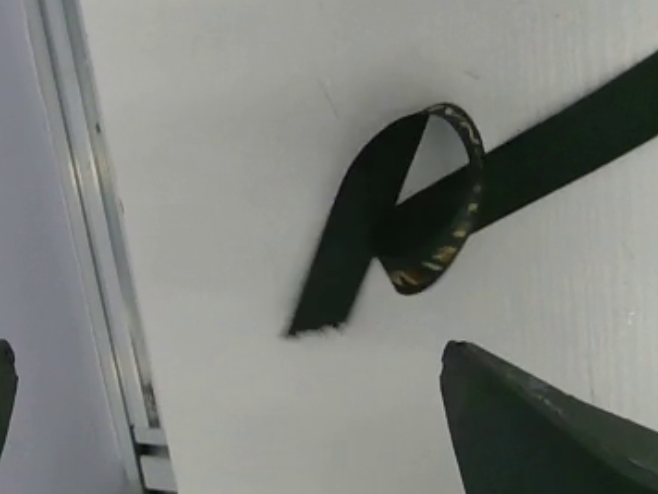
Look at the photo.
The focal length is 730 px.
Query: Need depth of the spot at pixel (x=387, y=467) from the camera. Report lengths in inches.
Result: 13.2
Query: Need depth of the spot at pixel (x=241, y=274) from the camera. Report lengths in inches.
Result: 13.4
Query: Need depth of the spot at pixel (x=603, y=387) from the camera. Report lengths in inches.
Result: 11.5
